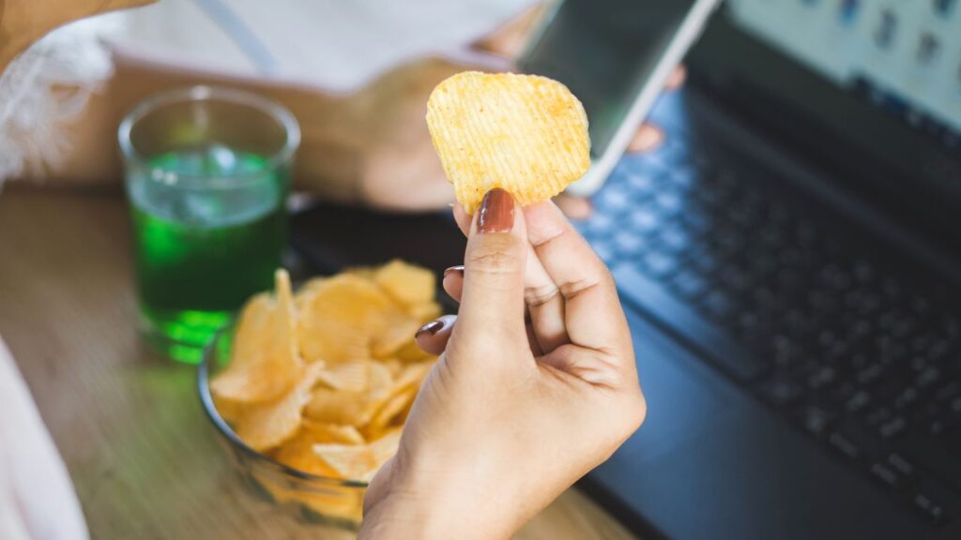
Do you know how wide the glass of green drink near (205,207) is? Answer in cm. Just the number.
7.5
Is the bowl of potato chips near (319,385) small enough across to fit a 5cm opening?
no
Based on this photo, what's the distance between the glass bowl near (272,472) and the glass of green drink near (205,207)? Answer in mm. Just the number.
151
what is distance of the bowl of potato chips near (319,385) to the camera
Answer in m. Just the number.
0.714
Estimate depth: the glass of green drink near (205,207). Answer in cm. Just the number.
76.3
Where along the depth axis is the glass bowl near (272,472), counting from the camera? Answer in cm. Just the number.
66.8
